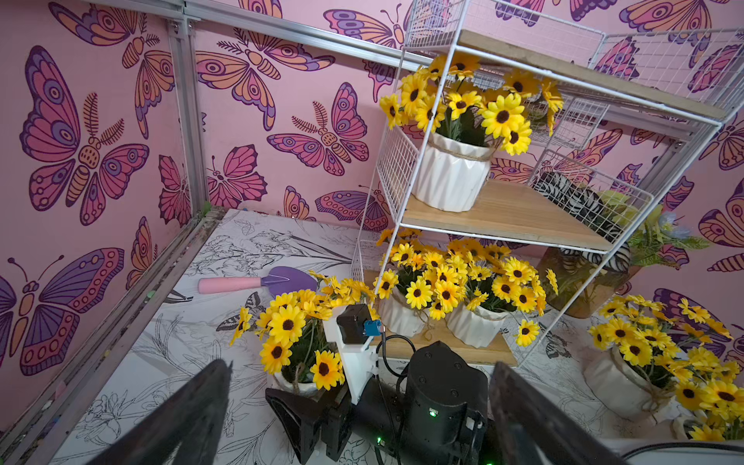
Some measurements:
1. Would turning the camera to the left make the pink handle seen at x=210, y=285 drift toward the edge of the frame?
no
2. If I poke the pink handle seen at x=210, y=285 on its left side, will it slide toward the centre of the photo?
yes
